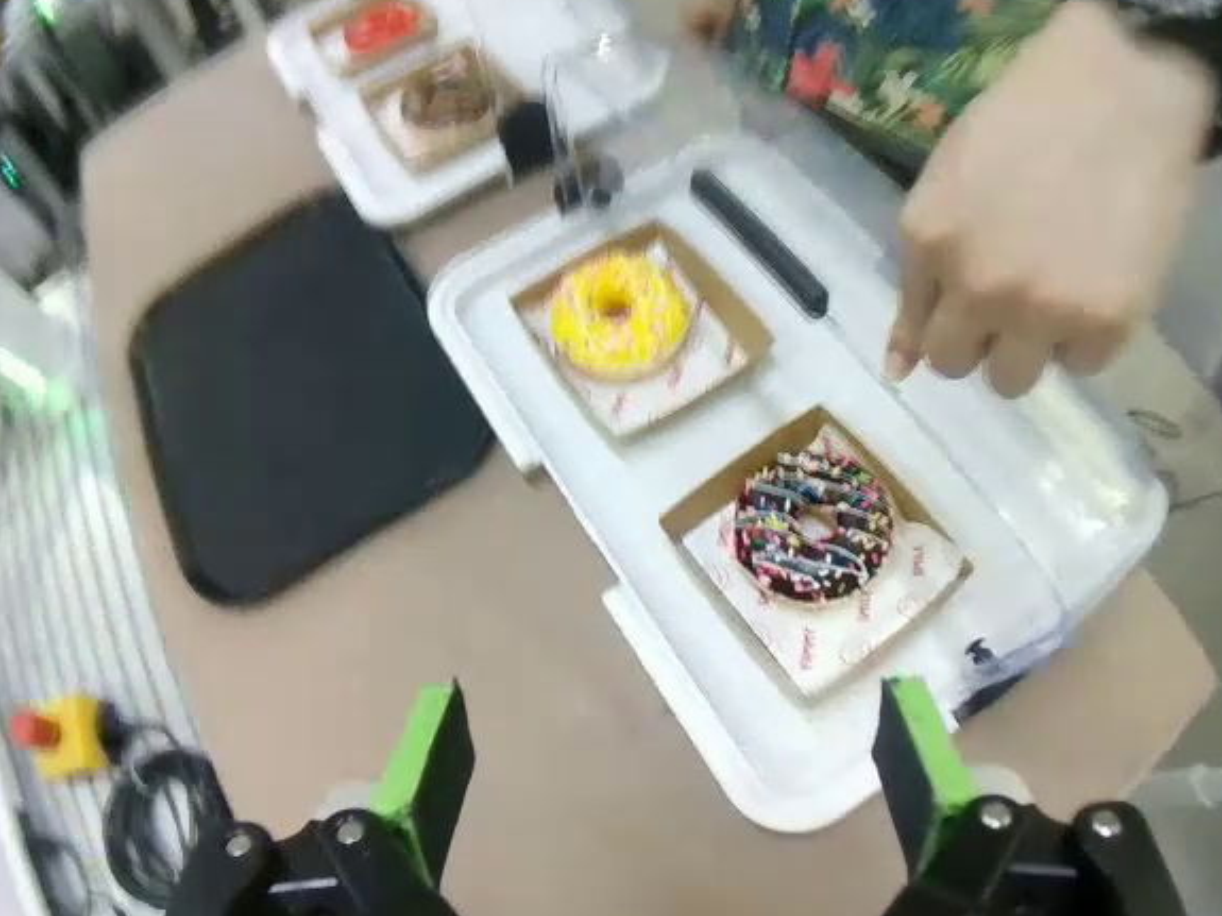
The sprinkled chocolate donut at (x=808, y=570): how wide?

approximately 0.084 m

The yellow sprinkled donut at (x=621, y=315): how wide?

approximately 0.086 m

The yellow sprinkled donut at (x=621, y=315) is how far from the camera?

approximately 0.493 m

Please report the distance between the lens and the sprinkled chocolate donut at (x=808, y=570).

approximately 0.391 m

